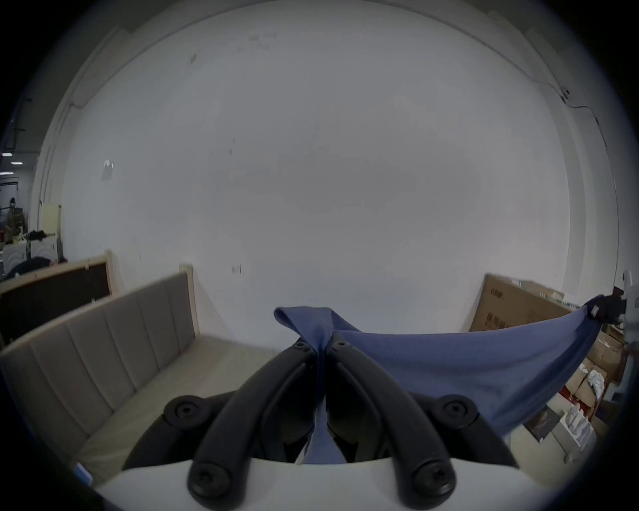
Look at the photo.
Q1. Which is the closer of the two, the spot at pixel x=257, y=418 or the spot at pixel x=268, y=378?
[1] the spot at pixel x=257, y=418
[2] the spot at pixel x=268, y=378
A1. [1]

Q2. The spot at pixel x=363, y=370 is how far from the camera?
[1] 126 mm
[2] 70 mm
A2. [2]

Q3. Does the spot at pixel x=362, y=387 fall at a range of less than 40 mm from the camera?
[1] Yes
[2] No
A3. [2]

